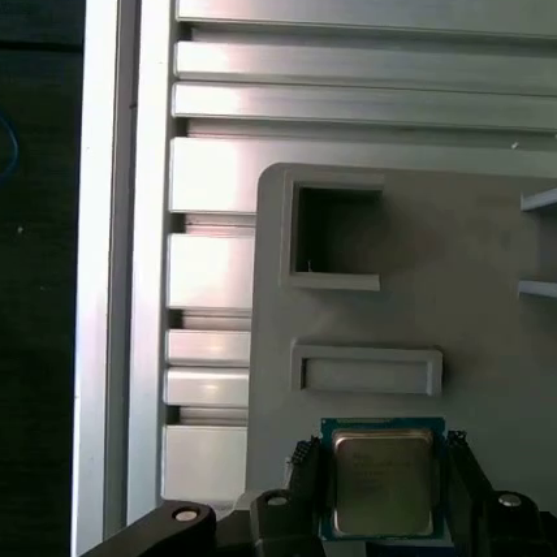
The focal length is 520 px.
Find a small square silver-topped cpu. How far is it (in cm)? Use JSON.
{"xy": [383, 465], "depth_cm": 14.3}
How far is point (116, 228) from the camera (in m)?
0.211
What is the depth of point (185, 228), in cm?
21.6
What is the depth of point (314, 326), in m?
0.206
